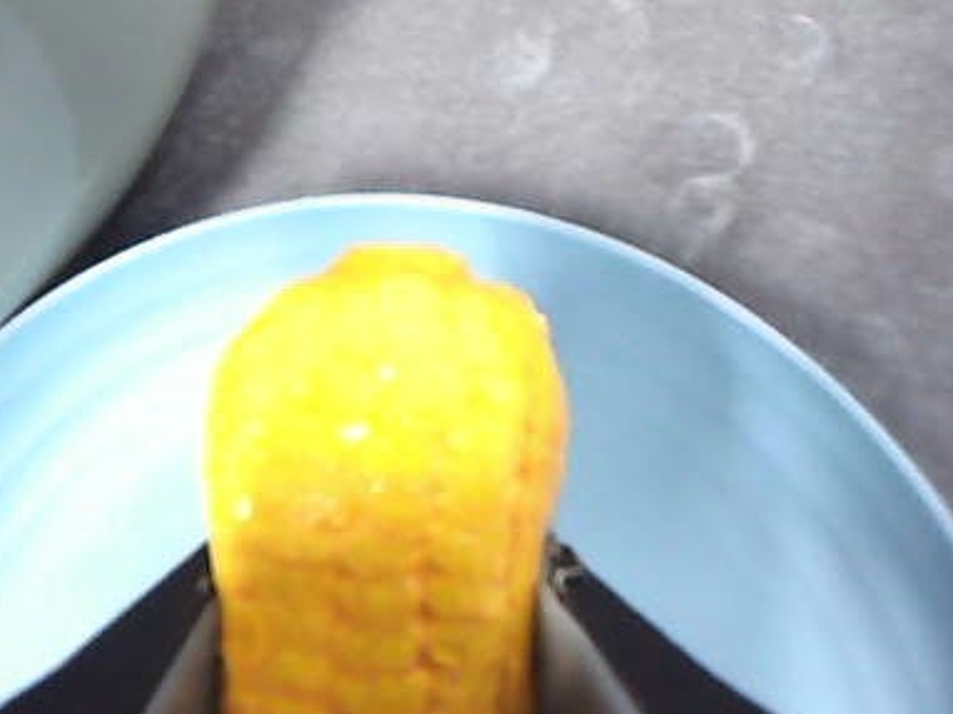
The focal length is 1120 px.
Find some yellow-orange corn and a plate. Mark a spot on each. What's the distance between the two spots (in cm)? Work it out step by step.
Yellow-orange corn: at (386, 429), depth ~ 10.5 cm
Plate: at (740, 496), depth ~ 18.0 cm
Gap across the image ~ 5.9 cm
Depth gap = 18.0 - 10.5 = 7.5 cm
Straight-line distance = sqrt(gap across the image**2 + depth gap**2) = sqrt(5.9**2 + 7.5**2) = 9.5 cm
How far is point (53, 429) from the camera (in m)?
0.205
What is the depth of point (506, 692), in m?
0.109
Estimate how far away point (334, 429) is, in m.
0.105
